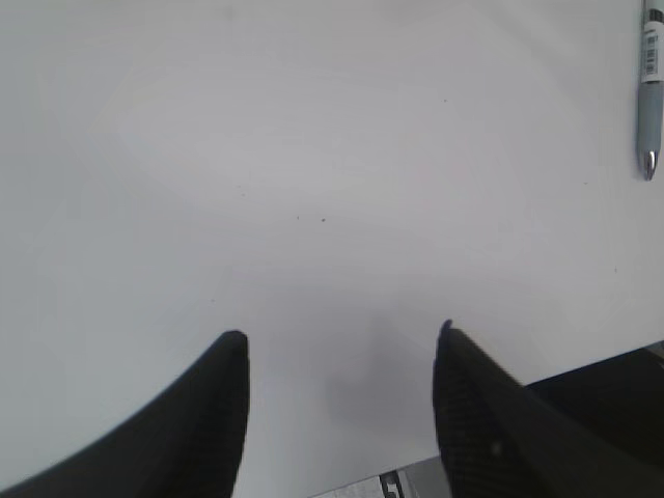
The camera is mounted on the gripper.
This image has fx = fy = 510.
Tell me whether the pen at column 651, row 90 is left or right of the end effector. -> right
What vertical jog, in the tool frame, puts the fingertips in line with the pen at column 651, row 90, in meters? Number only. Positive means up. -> 0.043
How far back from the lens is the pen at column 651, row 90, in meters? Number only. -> 0.293
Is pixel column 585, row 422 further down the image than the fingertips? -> yes
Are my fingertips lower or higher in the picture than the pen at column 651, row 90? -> lower
